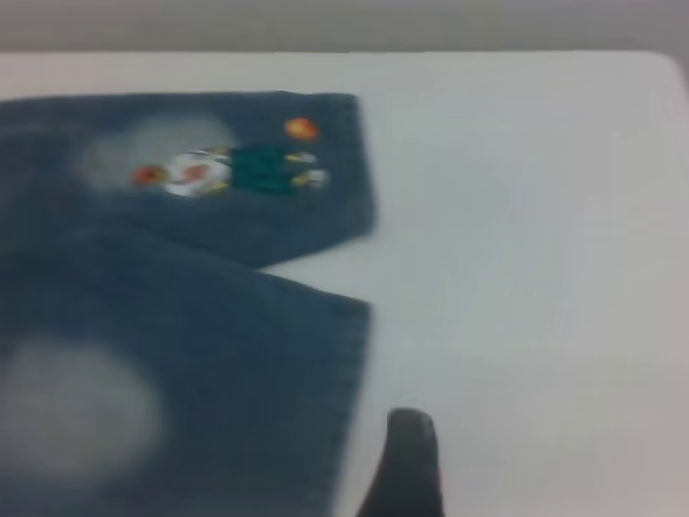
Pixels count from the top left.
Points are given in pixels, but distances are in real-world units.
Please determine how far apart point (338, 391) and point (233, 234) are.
roughly 17.1 centimetres

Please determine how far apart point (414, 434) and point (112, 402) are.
roughly 41.6 centimetres

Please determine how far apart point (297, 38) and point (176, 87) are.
roughly 17.0 centimetres

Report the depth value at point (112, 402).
roughly 48.7 centimetres

